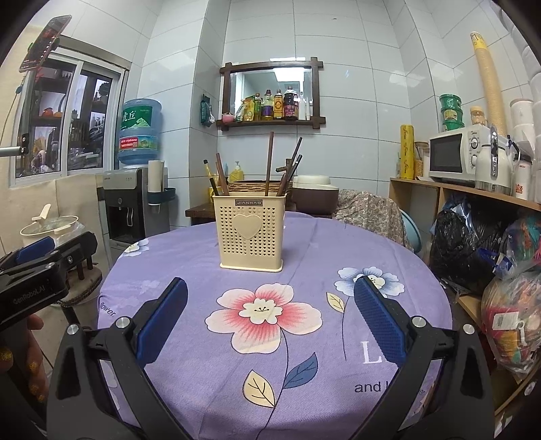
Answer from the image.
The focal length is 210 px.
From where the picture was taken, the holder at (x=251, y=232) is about 404 millimetres away.
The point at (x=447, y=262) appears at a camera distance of 567 millimetres.
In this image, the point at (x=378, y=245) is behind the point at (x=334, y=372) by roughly 365 millimetres.
